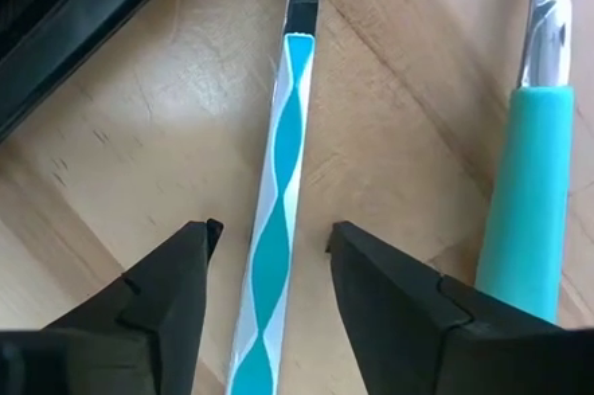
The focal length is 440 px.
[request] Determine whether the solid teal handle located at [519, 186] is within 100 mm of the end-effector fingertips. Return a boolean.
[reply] True
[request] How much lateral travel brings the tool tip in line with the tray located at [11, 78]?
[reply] Left by 2.3 in.
